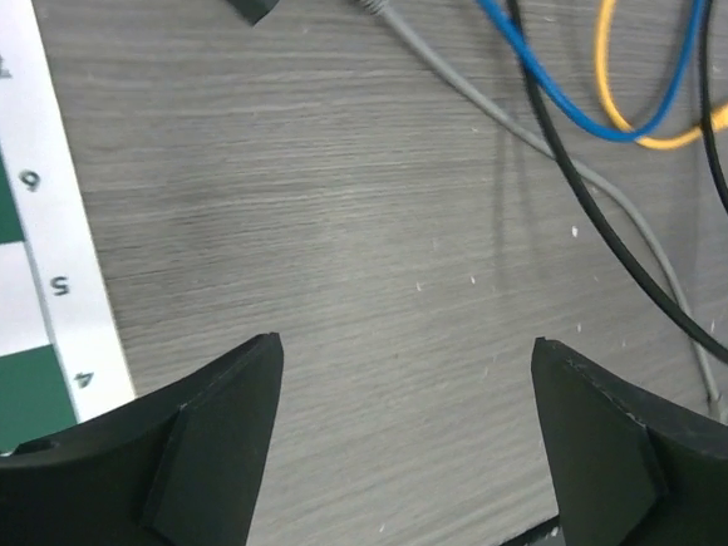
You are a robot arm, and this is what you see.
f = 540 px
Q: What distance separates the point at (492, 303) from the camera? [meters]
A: 0.298
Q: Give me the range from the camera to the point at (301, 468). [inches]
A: 10.2
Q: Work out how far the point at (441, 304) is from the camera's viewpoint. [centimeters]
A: 28.2
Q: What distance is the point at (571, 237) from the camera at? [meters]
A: 0.319
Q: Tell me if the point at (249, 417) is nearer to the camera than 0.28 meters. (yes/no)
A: Yes
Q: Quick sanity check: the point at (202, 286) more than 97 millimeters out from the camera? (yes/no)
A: Yes
